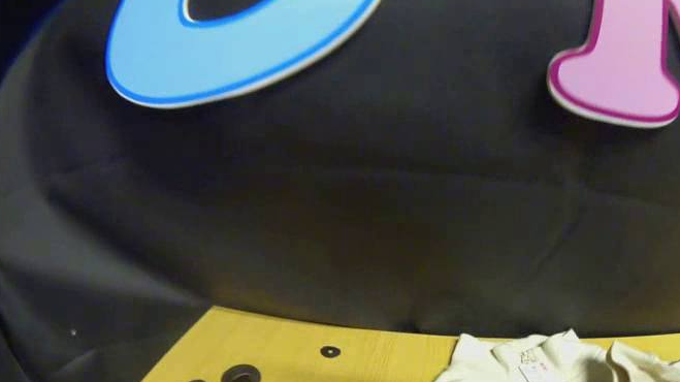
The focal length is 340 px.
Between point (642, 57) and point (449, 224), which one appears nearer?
point (642, 57)

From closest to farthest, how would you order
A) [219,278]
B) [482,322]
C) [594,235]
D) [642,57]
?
1. [642,57]
2. [594,235]
3. [482,322]
4. [219,278]

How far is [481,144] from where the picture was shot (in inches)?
8.46

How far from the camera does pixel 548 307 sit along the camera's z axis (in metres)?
0.276

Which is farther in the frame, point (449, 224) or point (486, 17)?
point (449, 224)

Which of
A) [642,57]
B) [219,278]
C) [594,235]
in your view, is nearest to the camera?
[642,57]

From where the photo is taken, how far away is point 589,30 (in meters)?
0.149

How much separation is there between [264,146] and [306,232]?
9.9 cm

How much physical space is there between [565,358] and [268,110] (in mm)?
419

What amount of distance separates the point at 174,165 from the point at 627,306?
0.518m

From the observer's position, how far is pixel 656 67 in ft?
0.444

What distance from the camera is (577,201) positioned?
207mm

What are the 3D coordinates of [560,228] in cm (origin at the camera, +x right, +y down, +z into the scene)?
(17.8, 2.9, 22.3)

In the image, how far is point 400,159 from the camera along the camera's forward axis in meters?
0.241

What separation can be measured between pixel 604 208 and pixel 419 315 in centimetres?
24.1

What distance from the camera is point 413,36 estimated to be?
0.197 meters

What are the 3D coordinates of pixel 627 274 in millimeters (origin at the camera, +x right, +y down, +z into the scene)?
(274, 81, 219)

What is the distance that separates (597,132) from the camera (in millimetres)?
176

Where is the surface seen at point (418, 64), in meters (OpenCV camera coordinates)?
(0.045, -0.098, 0.205)

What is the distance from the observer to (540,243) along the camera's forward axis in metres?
0.238

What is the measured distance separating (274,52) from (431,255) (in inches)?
9.23

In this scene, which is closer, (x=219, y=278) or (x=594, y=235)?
(x=594, y=235)

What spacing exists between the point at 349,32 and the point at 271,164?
13.3 centimetres
